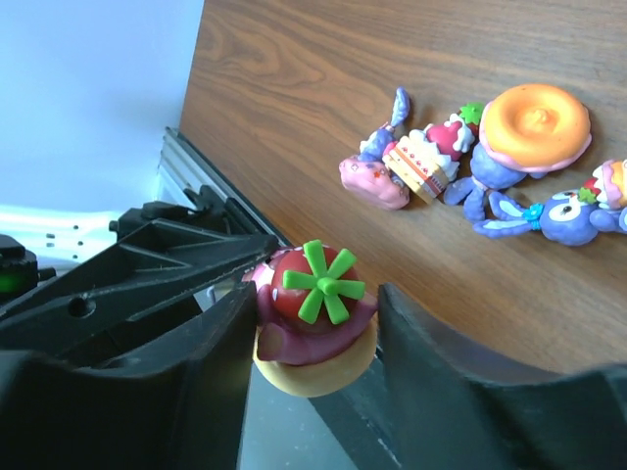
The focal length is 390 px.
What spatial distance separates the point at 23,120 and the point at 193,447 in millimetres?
696

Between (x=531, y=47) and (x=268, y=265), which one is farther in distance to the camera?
(x=531, y=47)

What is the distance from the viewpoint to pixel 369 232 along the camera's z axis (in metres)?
0.366

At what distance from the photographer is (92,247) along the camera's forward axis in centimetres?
41.9

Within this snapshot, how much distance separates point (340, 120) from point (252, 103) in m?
0.173

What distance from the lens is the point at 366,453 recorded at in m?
0.368

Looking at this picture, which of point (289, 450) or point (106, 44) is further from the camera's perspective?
point (106, 44)

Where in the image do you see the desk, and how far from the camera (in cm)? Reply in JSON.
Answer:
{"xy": [392, 59], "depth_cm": 33.8}

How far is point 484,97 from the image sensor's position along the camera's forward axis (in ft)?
0.917

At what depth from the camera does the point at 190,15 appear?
0.614 metres

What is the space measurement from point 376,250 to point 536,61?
0.190 metres

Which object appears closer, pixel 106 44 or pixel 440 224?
pixel 440 224

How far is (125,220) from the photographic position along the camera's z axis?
423mm

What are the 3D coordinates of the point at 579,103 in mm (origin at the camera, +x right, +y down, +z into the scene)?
(151, -81, 223)

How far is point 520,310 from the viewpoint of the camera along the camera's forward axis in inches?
10.47

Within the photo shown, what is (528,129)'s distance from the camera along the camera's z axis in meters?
0.226

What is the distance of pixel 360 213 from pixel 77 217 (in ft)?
1.012

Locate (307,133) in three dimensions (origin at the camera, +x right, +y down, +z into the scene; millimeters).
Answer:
(-16, -119, 428)
